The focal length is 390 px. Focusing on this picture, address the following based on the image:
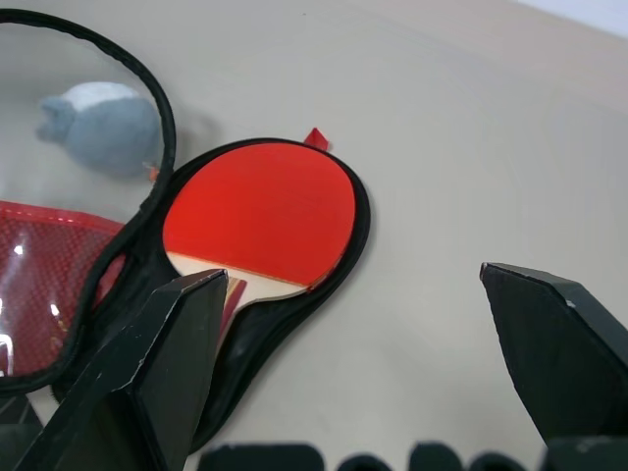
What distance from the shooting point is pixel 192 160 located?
0.342m

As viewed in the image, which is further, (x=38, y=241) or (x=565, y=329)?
(x=38, y=241)

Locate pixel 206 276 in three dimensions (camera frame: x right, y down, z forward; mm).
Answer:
(-25, 10, 93)

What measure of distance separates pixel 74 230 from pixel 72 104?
0.331ft

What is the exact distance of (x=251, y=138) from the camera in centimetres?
35.8

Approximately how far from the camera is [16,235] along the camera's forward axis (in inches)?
11.18

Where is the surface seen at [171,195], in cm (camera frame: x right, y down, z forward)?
(-11.4, -3.3, 31.8)

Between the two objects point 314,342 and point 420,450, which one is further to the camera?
point 314,342

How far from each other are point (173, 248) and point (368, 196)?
0.523 ft

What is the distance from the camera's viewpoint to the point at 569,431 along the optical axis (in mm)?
69

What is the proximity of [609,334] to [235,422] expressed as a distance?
0.211 meters

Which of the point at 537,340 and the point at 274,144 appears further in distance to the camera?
the point at 274,144

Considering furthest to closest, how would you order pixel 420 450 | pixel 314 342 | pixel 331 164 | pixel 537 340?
pixel 331 164, pixel 314 342, pixel 537 340, pixel 420 450

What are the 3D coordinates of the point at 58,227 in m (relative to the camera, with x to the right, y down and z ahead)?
(-0.188, -0.006, 0.288)

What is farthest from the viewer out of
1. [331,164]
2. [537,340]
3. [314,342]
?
[331,164]

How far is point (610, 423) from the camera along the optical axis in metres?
0.063

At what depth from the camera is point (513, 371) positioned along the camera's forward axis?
0.088 meters

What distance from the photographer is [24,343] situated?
0.252 m

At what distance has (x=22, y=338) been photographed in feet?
0.835

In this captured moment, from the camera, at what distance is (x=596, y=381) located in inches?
2.47

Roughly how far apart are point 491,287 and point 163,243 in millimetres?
249

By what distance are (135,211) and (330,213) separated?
16.0cm

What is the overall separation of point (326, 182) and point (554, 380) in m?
0.259
